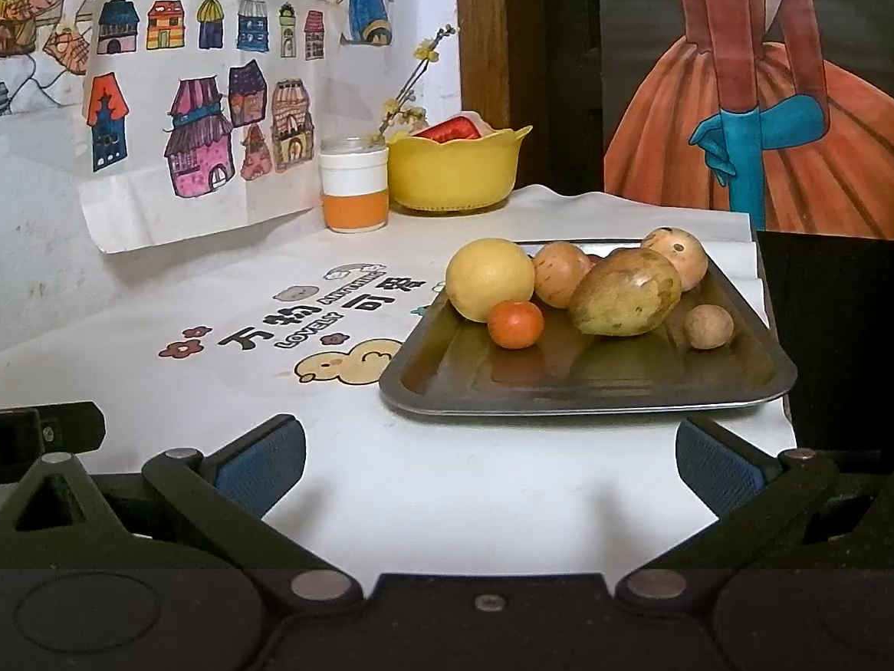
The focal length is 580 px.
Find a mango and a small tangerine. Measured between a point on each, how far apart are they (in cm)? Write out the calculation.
Mango: pixel (625, 292), depth ~ 31.9 cm
Small tangerine: pixel (516, 325), depth ~ 32.9 cm
Gap across the image ~ 6.4 cm
Depth gap = 32.9 - 31.9 = 1.0 cm
Total distance = sqrt(gap across the image**2 + depth gap**2) = sqrt(6.4**2 + 1.0**2) = 6.5 cm
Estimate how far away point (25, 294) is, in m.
0.34
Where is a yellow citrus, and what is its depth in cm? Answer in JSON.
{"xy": [489, 279], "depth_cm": 35.7}
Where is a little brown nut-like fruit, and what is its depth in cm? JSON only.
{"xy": [708, 327], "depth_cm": 30.3}
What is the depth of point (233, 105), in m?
0.51
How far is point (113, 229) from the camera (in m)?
0.40
